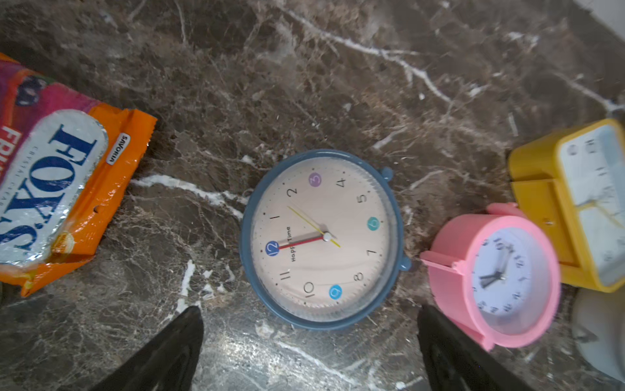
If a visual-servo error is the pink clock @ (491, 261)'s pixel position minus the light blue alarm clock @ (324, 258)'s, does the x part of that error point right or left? right
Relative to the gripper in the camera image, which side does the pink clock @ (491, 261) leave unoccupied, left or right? left
